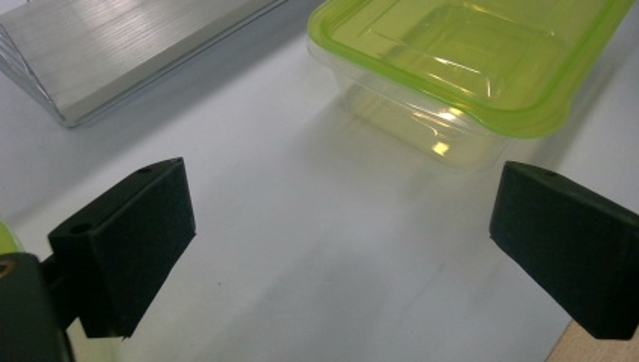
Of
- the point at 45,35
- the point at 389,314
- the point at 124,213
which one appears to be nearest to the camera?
the point at 124,213

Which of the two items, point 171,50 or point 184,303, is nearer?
point 184,303

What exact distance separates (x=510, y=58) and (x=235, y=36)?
0.594 feet

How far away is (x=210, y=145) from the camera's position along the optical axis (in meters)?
0.182

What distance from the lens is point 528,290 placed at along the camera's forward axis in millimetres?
128

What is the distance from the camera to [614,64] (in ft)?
0.615

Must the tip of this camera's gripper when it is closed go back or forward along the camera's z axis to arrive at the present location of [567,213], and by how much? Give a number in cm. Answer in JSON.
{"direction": "back", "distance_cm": 4.0}

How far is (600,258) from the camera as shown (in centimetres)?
6.4

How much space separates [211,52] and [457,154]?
17.5 cm

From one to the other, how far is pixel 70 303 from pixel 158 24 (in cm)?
21.7

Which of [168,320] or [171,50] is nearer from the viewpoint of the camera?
[168,320]

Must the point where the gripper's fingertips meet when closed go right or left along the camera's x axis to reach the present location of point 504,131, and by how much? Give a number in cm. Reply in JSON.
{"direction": "right", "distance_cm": 5.1}

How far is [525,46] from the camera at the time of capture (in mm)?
198

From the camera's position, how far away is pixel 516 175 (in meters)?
0.085

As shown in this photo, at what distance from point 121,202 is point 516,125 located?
117 millimetres

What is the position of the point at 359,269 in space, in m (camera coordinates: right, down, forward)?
(0.017, 0.037, 0.138)

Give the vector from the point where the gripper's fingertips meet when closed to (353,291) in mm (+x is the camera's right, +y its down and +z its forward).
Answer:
(4, 43, 22)

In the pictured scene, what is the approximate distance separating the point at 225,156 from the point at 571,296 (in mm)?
155

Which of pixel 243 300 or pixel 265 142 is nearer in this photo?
pixel 243 300

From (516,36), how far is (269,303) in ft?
0.698

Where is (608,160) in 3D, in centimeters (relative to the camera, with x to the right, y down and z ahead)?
(13.8, -1.0, 15.5)

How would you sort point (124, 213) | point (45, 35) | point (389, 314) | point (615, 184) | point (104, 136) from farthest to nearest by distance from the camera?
point (45, 35)
point (104, 136)
point (615, 184)
point (389, 314)
point (124, 213)

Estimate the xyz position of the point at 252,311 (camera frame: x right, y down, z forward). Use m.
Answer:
(-0.027, 0.053, 0.133)

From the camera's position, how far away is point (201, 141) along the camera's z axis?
0.185m

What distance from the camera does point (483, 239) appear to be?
140mm

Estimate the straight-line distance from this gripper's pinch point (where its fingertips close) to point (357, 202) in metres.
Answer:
0.045

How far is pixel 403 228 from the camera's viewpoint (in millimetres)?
146
